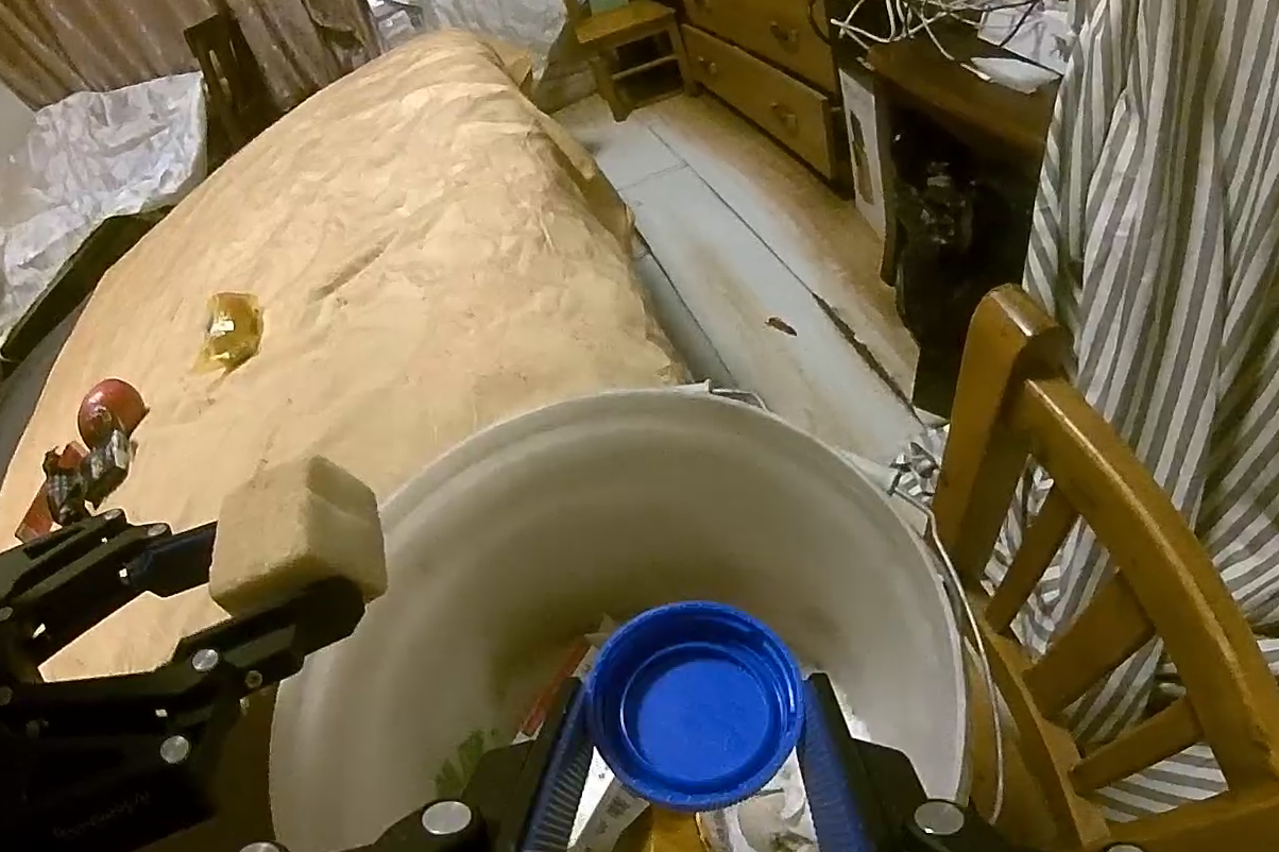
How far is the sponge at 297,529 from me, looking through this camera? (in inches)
~5.7 inches

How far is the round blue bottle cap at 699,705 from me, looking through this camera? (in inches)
~4.7 inches

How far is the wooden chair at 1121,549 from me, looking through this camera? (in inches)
~8.9 inches

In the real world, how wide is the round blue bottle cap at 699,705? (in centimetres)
~4.0 centimetres

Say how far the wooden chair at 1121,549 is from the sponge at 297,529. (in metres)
~0.287 metres

